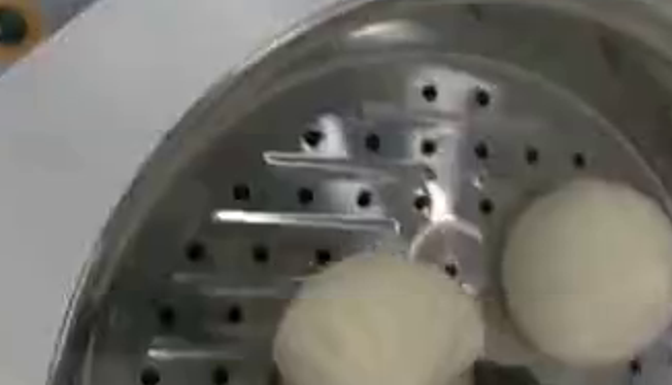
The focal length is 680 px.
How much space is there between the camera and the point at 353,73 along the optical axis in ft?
0.892

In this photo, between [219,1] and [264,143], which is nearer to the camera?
[264,143]

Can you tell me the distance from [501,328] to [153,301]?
14.3 centimetres

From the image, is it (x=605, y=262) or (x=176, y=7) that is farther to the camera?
(x=176, y=7)

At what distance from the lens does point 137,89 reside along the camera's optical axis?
0.396 metres

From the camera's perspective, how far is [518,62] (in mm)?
275

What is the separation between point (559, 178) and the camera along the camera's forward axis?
0.282 meters

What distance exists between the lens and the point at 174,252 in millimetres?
257

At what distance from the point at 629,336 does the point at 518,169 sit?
7.9 centimetres

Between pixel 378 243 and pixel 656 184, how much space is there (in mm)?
123

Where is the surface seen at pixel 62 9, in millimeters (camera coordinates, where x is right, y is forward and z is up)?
(-329, 823, 220)

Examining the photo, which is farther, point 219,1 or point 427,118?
point 219,1

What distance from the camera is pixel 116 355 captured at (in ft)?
0.815

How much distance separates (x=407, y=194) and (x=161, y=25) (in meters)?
0.209

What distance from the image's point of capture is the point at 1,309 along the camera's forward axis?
0.362m

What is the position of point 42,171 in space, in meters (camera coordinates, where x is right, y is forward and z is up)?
(-0.163, 0.376, 0.011)

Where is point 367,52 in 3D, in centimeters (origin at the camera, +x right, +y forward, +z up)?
(1.3, 26.9, 5.5)

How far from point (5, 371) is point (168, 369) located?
0.158 meters

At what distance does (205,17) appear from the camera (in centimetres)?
41.2

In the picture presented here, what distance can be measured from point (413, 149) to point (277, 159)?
0.056 metres

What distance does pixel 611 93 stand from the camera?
273mm
